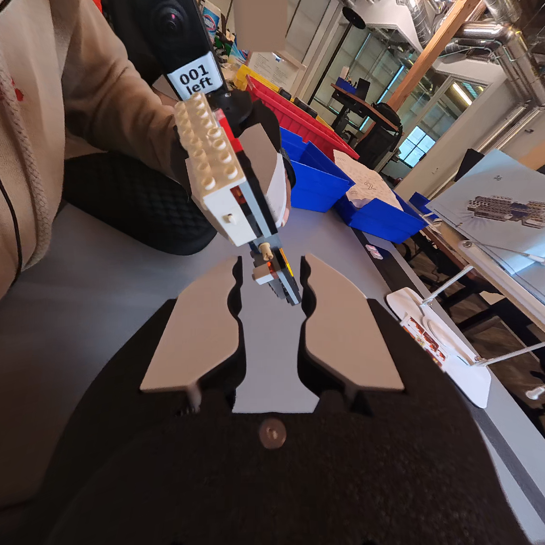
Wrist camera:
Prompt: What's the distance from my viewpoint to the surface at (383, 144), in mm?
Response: 3185 mm

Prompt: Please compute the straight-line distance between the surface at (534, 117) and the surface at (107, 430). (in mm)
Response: 5940 mm

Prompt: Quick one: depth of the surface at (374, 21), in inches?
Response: 182.5 in

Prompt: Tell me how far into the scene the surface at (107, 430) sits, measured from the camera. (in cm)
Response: 5.3 cm

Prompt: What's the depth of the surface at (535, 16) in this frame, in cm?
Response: 292.6 cm

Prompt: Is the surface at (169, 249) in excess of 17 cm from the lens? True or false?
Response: True

